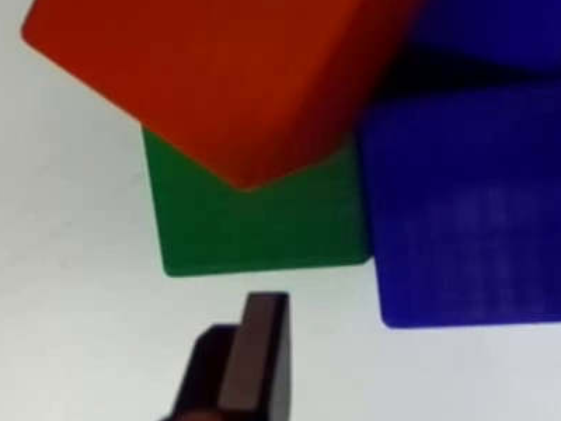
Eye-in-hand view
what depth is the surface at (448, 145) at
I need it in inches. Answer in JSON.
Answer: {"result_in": 7.7}
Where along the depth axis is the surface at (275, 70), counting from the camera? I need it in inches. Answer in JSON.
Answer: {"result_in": 6.0}
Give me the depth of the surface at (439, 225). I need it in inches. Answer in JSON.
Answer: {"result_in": 7.8}
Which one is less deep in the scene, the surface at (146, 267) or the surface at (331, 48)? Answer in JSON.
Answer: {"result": "surface at (331, 48)"}
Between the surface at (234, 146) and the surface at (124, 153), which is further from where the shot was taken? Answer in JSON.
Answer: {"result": "surface at (124, 153)"}
